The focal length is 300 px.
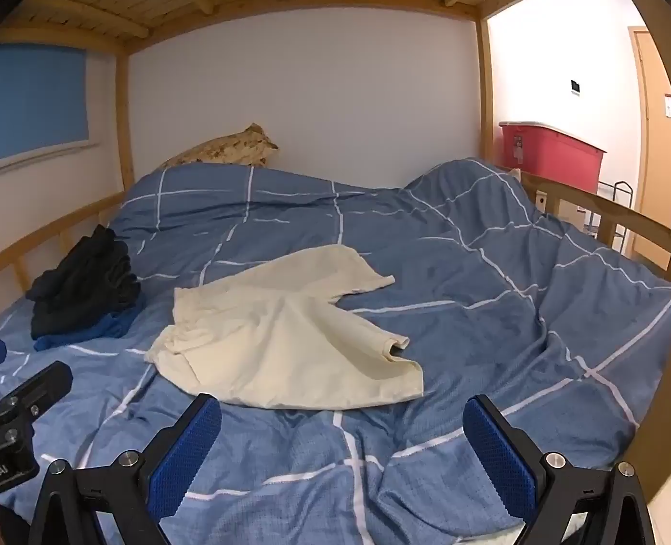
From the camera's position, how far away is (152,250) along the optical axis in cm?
75.0

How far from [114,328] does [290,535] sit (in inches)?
18.53

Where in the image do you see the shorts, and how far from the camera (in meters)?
(285, 342), 0.377 meters

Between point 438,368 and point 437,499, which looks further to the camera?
point 438,368

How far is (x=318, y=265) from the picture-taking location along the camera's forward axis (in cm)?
60.6

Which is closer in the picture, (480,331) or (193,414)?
(193,414)

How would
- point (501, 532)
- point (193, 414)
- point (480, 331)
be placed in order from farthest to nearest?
point (480, 331) > point (501, 532) > point (193, 414)

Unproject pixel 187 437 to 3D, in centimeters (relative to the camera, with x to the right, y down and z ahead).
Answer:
(-4.5, 4.8, 7.1)

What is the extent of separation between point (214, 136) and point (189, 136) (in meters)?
0.143

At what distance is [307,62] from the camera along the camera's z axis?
1160mm

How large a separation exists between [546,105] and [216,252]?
1.766 m

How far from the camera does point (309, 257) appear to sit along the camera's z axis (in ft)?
2.097

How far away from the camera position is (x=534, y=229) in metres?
0.748

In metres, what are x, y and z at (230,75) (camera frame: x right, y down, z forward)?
(-0.513, -0.986, 1.160)

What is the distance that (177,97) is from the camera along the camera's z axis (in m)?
1.179

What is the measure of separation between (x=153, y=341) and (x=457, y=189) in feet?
3.445

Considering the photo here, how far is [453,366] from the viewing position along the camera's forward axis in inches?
12.82

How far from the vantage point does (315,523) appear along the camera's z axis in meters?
0.165
